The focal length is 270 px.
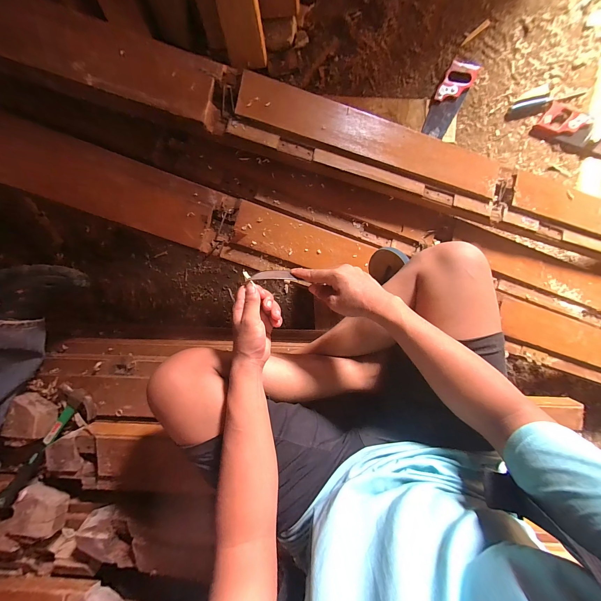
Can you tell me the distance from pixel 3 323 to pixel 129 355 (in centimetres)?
22.3

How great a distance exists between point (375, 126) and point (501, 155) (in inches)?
22.71

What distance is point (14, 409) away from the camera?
0.567 m

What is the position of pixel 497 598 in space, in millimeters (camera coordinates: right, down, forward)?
(149, 225, 204)

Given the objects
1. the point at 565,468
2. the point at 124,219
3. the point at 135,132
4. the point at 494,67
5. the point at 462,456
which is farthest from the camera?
the point at 494,67

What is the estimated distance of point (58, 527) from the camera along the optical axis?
58.6 cm

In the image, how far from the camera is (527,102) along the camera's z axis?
85.9 centimetres

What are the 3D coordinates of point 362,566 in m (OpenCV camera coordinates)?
(0.062, 0.263, 0.267)

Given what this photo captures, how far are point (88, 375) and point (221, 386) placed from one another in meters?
0.425

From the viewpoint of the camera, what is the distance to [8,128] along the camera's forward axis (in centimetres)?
52.6

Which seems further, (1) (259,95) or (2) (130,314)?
(2) (130,314)

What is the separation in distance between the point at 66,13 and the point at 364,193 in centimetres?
63.0

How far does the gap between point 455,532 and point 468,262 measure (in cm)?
34.2

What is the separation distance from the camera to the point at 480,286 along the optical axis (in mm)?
412

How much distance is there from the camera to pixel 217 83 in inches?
21.17

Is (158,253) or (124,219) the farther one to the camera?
(158,253)

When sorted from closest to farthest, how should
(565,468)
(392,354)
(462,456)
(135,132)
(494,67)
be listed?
(565,468) → (462,456) → (392,354) → (135,132) → (494,67)

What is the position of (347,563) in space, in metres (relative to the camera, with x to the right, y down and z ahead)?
(0.047, 0.263, 0.269)

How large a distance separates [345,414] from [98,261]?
991mm

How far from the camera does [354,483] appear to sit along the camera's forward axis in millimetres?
351

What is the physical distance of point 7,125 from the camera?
1.732 ft

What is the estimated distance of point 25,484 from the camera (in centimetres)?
59.0

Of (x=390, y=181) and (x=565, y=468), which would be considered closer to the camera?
(x=565, y=468)
